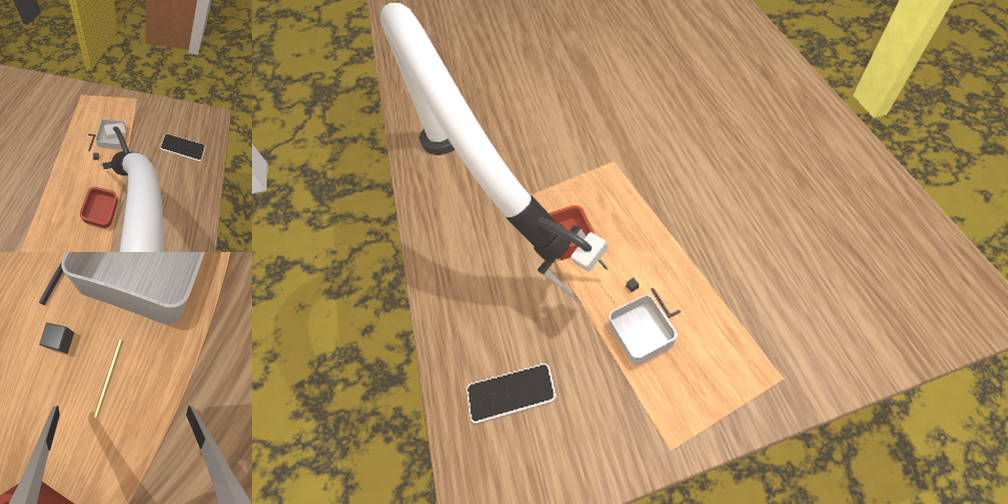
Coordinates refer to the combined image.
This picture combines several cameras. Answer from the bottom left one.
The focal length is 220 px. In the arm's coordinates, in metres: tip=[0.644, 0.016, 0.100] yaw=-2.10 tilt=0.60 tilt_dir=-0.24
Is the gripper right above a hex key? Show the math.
Hex key: pixel (51, 285)
Where the gripper would land if lowered straight down: (128, 407)
Error right in the image ≈ -0.064 m
Error up in the image ≈ 0.099 m
Image right, in the arm's axes = (cos(yaw), sin(yaw)) = (cos(-2.10), sin(-2.10)) = (-0.505, -0.863)
Image up, in the arm's axes = (-sin(yaw), cos(yaw)) = (0.863, -0.505)
Move = error right · image right + error up · image up = -0.064 · (-0.505, -0.863) + 0.099 · (0.863, -0.505) = (0.118, 0.005) m
Goal = tip + move = (0.644, 0.016) + (0.118, 0.005) = (0.762, 0.021) m
Length of the move = √(0.118² + 0.005²) = 0.118 m
Lined up (within 0.02 m)? 0.118 ≥ 0.02, so no
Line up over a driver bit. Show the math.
Driver bit: pixel (108, 378)
Where the gripper would land if lowered straight down: (128, 407)
Error right in the image ≈ -0.015 m
Error up in the image ≈ 0.021 m
Image right, in the arm's axes = (cos(yaw), sin(yaw)) = (cos(-2.10), sin(-2.10)) = (-0.505, -0.863)
Image up, in the arm's axes = (-sin(yaw), cos(yaw)) = (0.863, -0.505)
Move = error right · image right + error up · image up = -0.015 · (-0.505, -0.863) + 0.021 · (0.863, -0.505) = (0.026, 0.002) m
Goal = tip + move = (0.644, 0.016) + (0.026, 0.002) = (0.670, 0.018) m
Length of the move = √(0.026² + 0.002²) = 0.026 m
Already lined up (within 0.02 m)? 0.026 ≥ 0.02, so no
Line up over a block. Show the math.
Block: pixel (57, 337)
Where the gripper would land if lowered straight down: (128, 407)
Error right in the image ≈ -0.050 m
Error up in the image ≈ 0.050 m
Image right, in the arm's axes = (cos(yaw), sin(yaw)) = (cos(-2.10), sin(-2.10)) = (-0.505, -0.863)
Image up, in the arm's axes = (-sin(yaw), cos(yaw)) = (0.863, -0.505)
Move = error right · image right + error up · image up = -0.050 · (-0.505, -0.863) + 0.050 · (0.863, -0.505) = (0.068, 0.018) m
Goal = tip + move = (0.644, 0.016) + (0.068, 0.018) = (0.712, 0.034) m
Length of the move = √(0.068² + 0.018²) = 0.070 m
Already lined up (within 0.02 m)? 0.070 ≥ 0.02, so no
